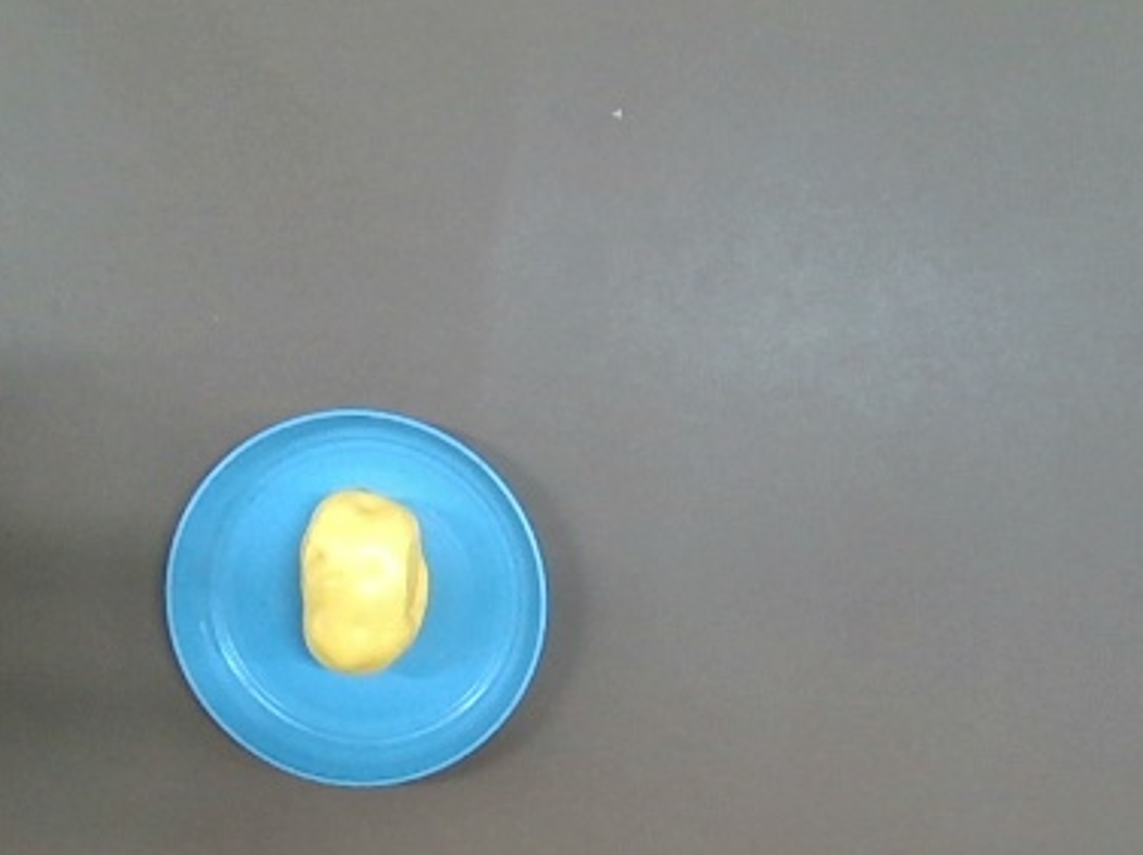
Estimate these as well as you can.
Which is narrower when measured in real life, the yellow potato or the blue plate near [392, 726]? The yellow potato
Along the camera's axes, how far is it from the blue plate near [392, 726] to the yellow potato near [365, 574] in each of left/right, up/down and forward/back? Left by 0.4 cm / up by 8.0 cm / back by 5.5 cm
